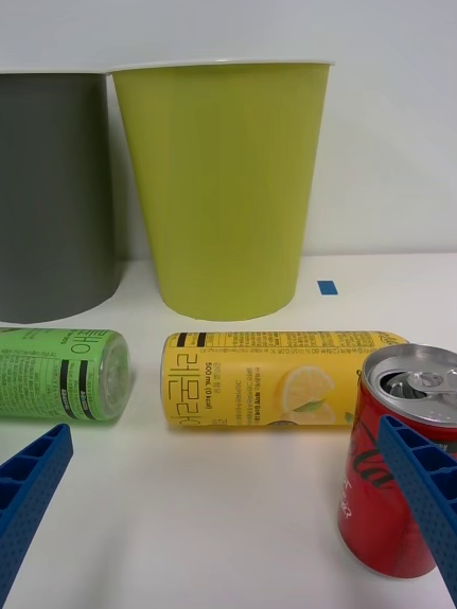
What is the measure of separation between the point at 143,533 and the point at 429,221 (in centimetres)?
52.3

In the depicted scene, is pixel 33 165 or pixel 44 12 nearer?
pixel 33 165

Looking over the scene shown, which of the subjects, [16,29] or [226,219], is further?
[16,29]

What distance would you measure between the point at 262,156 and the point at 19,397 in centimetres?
25.8

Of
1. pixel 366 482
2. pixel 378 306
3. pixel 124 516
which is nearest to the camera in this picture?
pixel 366 482

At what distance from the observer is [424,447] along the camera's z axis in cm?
12.3

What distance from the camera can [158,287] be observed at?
1.644 ft

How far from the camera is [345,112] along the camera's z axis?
1.623 ft

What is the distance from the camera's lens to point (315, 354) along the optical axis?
26.3 cm

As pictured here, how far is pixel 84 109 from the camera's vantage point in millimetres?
369

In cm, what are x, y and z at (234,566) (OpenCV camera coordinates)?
(0.3, 13.3, 20.7)

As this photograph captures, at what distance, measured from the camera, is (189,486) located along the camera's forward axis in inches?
9.82

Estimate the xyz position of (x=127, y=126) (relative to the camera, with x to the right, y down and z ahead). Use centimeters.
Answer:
(-8.9, -15.7, 36.6)

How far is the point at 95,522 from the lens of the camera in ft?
0.750

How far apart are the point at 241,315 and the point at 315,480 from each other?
20.2 centimetres

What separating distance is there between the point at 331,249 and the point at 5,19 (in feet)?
1.534

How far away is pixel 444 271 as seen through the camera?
1.712ft

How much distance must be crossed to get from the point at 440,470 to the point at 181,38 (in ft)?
1.626

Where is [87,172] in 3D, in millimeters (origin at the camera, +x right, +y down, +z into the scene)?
(-134, -126, 395)

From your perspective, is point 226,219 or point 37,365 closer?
point 37,365

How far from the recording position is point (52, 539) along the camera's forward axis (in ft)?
0.723

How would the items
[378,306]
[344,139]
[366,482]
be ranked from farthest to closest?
[344,139] > [378,306] > [366,482]

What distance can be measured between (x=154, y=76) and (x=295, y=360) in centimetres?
23.3
